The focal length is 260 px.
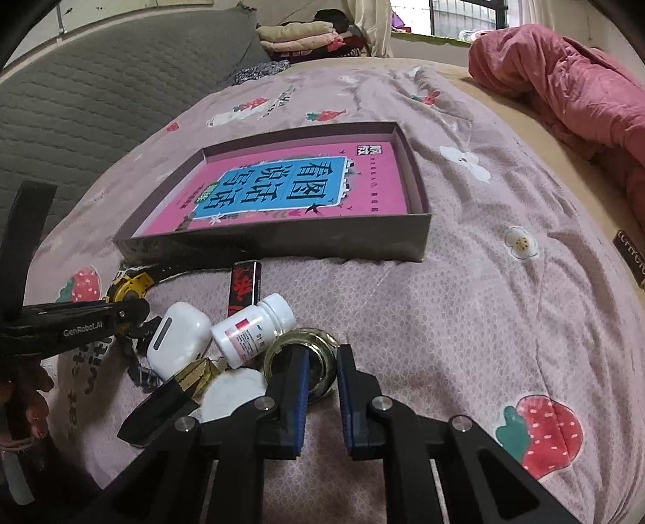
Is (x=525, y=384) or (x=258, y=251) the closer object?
(x=525, y=384)

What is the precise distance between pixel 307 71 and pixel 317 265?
908mm

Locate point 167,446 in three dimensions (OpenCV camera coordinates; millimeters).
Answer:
(-42, 47, 46)

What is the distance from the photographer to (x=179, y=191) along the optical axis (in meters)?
0.318

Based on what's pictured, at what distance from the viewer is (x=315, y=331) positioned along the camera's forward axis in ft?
0.418

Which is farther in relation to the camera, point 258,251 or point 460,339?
point 258,251

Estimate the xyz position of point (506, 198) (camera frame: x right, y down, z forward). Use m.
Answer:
(0.187, -0.070, 0.212)

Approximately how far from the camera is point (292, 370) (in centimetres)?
9.1

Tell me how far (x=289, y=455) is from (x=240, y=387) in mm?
82

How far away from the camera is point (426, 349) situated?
0.120 m

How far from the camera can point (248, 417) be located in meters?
0.064

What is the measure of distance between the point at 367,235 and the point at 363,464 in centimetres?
13.6

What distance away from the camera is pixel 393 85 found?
546 mm

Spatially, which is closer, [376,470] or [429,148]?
[376,470]

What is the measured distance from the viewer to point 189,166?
33.7 cm

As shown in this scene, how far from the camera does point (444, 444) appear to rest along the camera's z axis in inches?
2.18

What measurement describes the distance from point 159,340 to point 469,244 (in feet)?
0.792

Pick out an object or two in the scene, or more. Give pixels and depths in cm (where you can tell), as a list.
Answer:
- pink quilt [581,96]
- box [284,240]: 18.0 cm
- grey padded headboard [94,108]
- white round lid [232,392]: 12.6 cm
- white pill bottle [253,331]: 13.1 cm
- bedspread [496,307]: 13.7 cm
